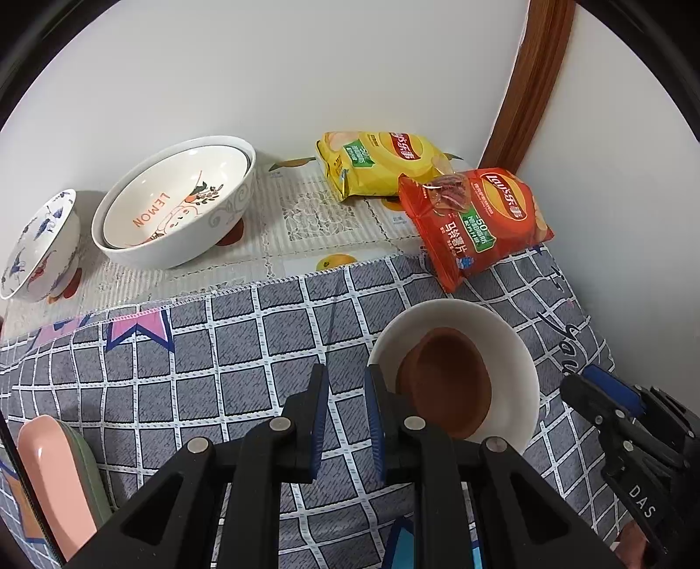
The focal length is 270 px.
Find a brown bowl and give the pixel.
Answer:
[451, 385]

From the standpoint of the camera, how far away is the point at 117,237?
20.8 cm

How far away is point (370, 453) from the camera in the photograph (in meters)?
0.171

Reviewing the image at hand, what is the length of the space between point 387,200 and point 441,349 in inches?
8.42

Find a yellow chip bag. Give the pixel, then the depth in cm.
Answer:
(381, 166), 27.1 cm

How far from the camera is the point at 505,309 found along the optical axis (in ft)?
0.784

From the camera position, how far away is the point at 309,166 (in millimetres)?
337

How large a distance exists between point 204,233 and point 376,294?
15.8cm

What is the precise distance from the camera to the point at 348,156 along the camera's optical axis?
0.262 m

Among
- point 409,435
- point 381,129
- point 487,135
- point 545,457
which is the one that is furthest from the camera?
point 487,135

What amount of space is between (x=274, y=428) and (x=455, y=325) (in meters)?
0.147

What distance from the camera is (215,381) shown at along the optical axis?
0.187m

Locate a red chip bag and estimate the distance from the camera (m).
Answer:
[477, 223], 0.226 m

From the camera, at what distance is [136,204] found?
241 mm

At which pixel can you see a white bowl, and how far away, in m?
(512, 350), 0.165 m

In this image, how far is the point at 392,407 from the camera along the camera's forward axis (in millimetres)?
88

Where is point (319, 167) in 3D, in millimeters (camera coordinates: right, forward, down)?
(-36, 337, -188)

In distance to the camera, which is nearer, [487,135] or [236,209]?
[236,209]

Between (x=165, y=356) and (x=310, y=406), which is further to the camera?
(x=165, y=356)

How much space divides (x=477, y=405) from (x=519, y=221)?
0.664ft

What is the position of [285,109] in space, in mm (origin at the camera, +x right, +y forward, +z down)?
(-80, 282, -258)

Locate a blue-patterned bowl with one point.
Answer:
(40, 245)
